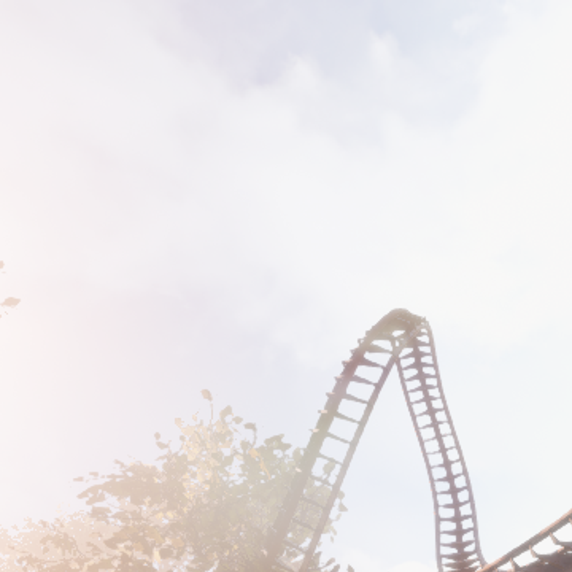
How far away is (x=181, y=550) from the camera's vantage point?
20.4 meters

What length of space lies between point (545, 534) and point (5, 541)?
180ft

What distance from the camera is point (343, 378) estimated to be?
20.8 meters

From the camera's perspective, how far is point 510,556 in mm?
13737

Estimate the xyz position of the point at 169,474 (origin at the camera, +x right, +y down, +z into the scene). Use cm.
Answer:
(-520, 879, 2319)

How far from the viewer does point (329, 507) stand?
18928mm

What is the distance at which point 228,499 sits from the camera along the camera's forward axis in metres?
23.1

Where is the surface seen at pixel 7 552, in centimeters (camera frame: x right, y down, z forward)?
(-2604, 2567, 4916)

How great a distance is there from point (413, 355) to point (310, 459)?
11.3 m

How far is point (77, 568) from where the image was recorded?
22.9 m

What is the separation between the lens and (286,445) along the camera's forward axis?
24756 mm

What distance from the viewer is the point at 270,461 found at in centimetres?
2651

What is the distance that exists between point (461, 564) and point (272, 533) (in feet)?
35.2

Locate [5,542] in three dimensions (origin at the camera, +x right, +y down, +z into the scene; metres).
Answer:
(-25.82, 24.44, 48.65)

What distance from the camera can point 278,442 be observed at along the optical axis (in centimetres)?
2426
